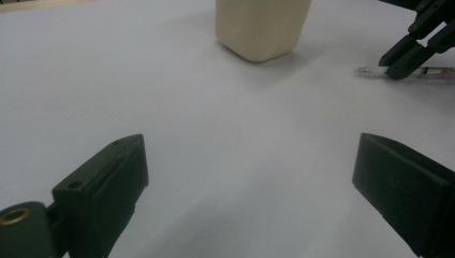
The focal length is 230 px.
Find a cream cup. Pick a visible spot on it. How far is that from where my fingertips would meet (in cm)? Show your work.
Where the fingertips would meet: pixel (249, 142), depth ~ 11.2 cm
Cream cup: pixel (261, 25), depth ~ 21.9 cm
Ahead = object depth - fingertip depth = 21.9 - 11.2 = 10.7 cm
Right of the fingertips ~ 2.2 cm
Down from the fingertips ~ -10.4 cm
Distance = sqrt(ahead**2 + right**2 + down**2) = sqrt(10.7**2 + 2.2**2 + (-10.4)**2) = 15.1 cm
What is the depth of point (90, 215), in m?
0.058
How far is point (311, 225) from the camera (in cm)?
13.4
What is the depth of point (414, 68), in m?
0.241
